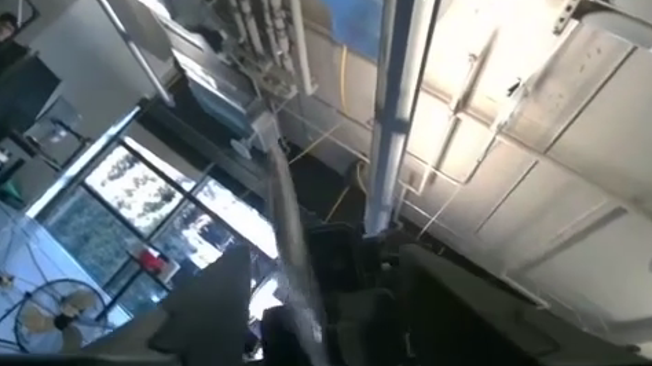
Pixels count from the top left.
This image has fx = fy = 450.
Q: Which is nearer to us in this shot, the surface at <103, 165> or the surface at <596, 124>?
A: The surface at <596, 124>.
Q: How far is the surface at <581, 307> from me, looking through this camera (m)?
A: 4.04 m.
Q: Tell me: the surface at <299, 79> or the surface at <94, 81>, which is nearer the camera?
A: The surface at <299, 79>.
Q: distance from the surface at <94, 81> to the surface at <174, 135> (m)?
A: 1.02 m.
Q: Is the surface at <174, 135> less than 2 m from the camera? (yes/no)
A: No.
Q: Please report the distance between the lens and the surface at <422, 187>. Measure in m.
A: 4.22 m.
